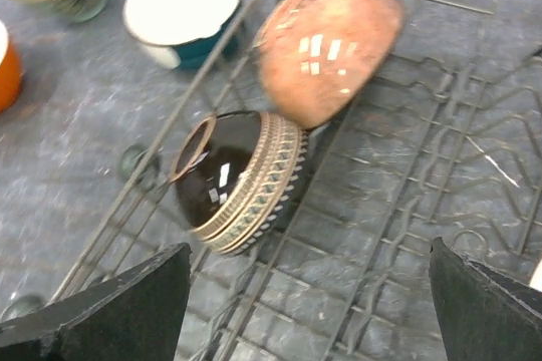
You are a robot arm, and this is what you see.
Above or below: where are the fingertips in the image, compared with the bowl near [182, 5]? below
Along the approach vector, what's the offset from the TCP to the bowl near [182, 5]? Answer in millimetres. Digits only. 306
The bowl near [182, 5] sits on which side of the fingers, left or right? left
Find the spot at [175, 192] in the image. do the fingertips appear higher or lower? lower
